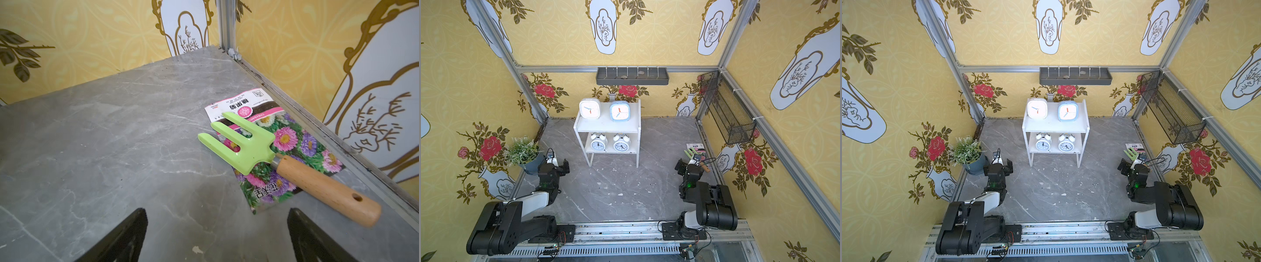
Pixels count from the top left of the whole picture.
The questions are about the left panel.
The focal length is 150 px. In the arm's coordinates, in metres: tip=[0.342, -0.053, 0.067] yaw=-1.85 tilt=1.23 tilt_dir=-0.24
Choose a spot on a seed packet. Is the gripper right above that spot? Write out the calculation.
Seed packet: at (301, 140)
Where the gripper would land: (222, 237)
Offset right in the image ≈ 0.109 m
Offset up in the image ≈ 0.101 m
Image right, in the arm's axes = (cos(yaw), sin(yaw)) = (cos(-1.85), sin(-1.85)) = (-0.276, -0.961)
Image up, in the arm's axes = (-sin(yaw), cos(yaw)) = (0.961, -0.276)
Move = offset right × image right + offset up × image up = 0.109 × (-0.276, -0.961) + 0.101 × (0.961, -0.276) = (0.067, -0.133) m
New position = tip + move = (0.342, -0.053) + (0.067, -0.133) = (0.409, -0.186) m
Length of the move = √(0.067² + (-0.133)²) = 0.149 m
Lined up (within 0.02 m)? 0.149 ≥ 0.02, so no
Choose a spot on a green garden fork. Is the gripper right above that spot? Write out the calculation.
Green garden fork: at (247, 142)
Where the gripper would land: (222, 237)
Offset right in the image ≈ 0.038 m
Offset up in the image ≈ 0.100 m
Image right, in the arm's axes = (cos(yaw), sin(yaw)) = (cos(-1.85), sin(-1.85)) = (-0.276, -0.961)
Image up, in the arm's axes = (-sin(yaw), cos(yaw)) = (0.961, -0.276)
Move = offset right × image right + offset up × image up = 0.038 × (-0.276, -0.961) + 0.100 × (0.961, -0.276) = (0.086, -0.064) m
New position = tip + move = (0.342, -0.053) + (0.086, -0.064) = (0.428, -0.117) m
Length of the move = √(0.086² + (-0.064)²) = 0.107 m
Lined up (within 0.02 m)? 0.107 ≥ 0.02, so no
